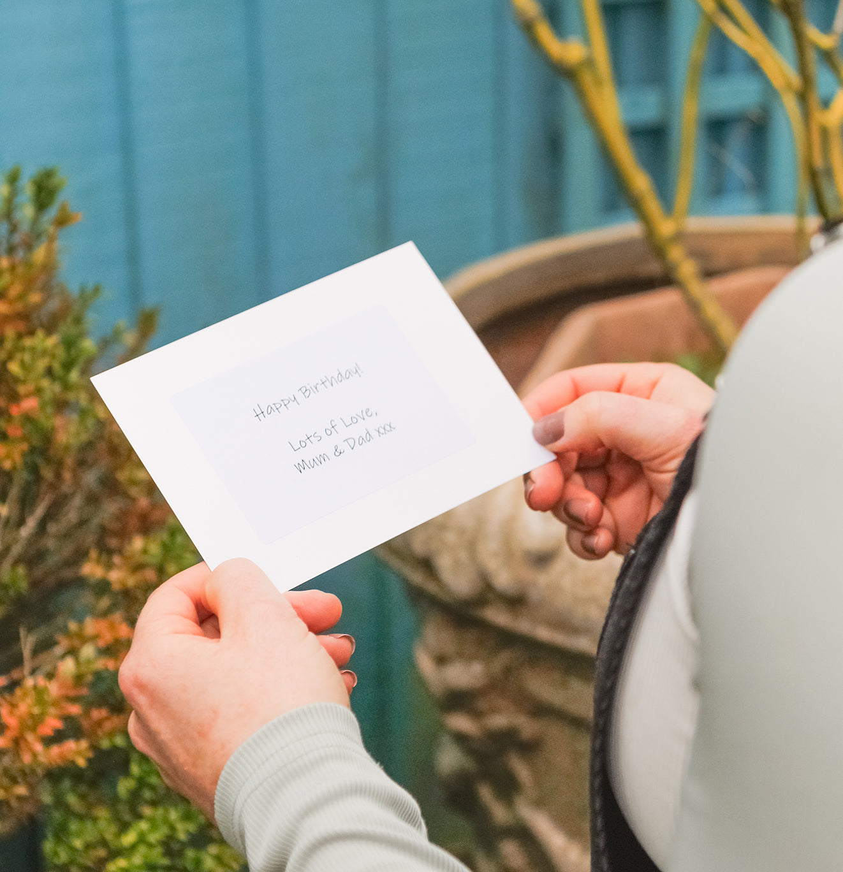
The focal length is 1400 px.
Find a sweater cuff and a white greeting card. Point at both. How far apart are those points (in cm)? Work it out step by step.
Sweater cuff: pixel (278, 757), depth ≈ 51.5 cm
White greeting card: pixel (323, 421), depth ≈ 62.8 cm
Offset in the image plane ≈ 12.5 cm
Depth offset = 62.8 − 51.5 = 11.3 cm
Straight-line distance = √(offset in the image plane² + depth offset²) = √(12.5² + 11.3²) = 16.9 cm
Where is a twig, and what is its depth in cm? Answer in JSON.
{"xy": [690, 121], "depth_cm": 106.3}
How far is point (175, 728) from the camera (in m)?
0.559
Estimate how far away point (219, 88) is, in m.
1.021
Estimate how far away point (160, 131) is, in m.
1.014
